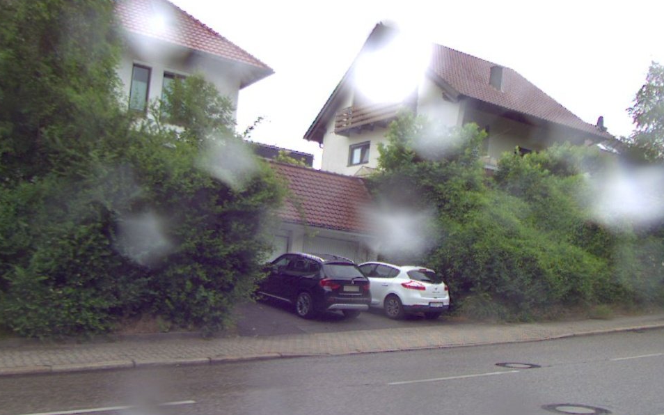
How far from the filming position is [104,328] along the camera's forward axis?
41.4 feet

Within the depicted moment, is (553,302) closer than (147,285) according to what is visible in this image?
No

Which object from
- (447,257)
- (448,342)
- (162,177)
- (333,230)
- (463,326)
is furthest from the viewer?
(333,230)

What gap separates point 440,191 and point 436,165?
901mm

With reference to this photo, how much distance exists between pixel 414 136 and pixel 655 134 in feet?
62.4

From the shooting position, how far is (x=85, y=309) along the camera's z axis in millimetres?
12274

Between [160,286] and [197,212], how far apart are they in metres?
1.70

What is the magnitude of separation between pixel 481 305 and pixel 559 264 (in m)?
3.17

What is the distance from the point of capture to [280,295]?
59.2 feet

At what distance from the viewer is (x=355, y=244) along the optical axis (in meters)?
23.5

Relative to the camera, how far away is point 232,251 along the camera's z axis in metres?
14.0

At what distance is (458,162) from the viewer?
22.6m

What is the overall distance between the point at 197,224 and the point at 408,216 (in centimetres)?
955

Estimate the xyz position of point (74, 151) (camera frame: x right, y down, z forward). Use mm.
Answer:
(-4224, -879, 11089)

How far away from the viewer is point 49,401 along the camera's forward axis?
38.6ft

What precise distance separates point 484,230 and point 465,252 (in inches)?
34.8

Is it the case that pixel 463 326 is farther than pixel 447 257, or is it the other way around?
pixel 447 257

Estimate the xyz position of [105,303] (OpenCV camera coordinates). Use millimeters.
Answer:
(-4466, 1799, 13102)

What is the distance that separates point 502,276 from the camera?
19.9 metres

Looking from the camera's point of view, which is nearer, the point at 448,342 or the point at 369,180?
the point at 448,342

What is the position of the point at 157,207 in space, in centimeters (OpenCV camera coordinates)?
(-333, -1, 1291)

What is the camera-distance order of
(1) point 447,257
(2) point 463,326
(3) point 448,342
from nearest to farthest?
(3) point 448,342 < (2) point 463,326 < (1) point 447,257

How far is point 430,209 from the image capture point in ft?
72.5
